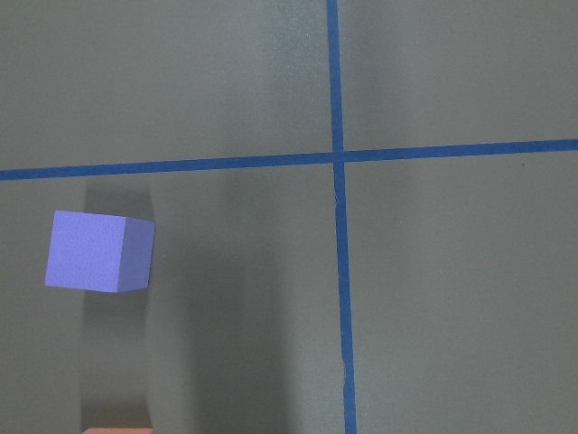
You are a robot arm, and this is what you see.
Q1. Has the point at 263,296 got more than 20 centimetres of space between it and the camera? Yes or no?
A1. Yes

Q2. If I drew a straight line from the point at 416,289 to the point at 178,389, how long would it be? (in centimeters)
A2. About 23.3 centimetres

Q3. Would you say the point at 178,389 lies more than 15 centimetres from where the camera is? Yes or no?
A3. Yes

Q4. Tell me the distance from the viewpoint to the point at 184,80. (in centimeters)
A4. About 40.1 centimetres

